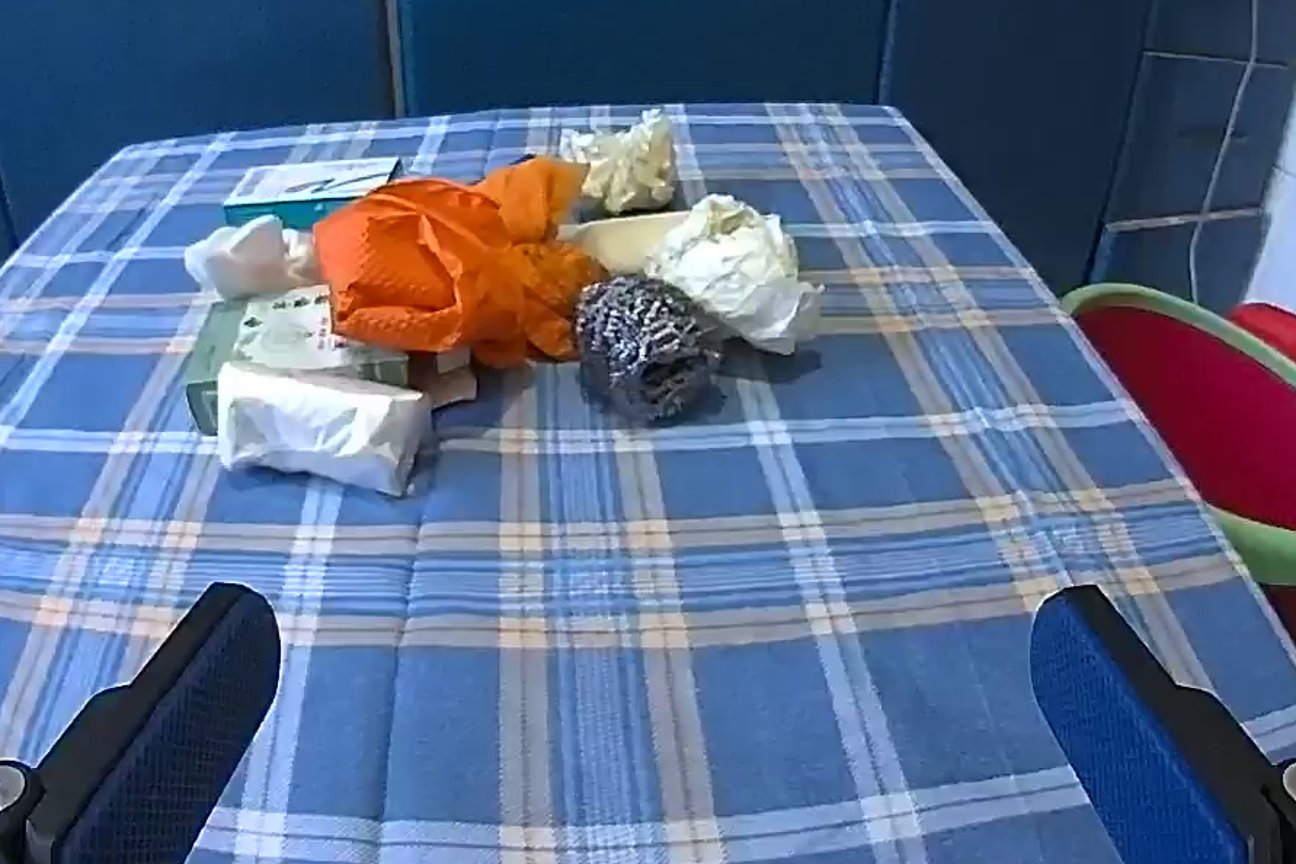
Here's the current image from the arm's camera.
Could you estimate how far the red bucket is from the camera? (Unit: mm) No need to be exact.
~499 millimeters
Could you estimate how far the orange bag is from the camera? (Unit: mm) No need to be exact.
~286 millimeters
Could you estimate how far the white packet is from the camera? (Unit: mm) No need to be exact.
~276 millimeters
Could you estimate how far the table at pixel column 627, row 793 is from the camera? (Unit: mm) No need to be exact.
~201 millimeters
Could you estimate how far the steel scourer is from the camera? (Unit: mm) No need to be exact.
~303 millimeters
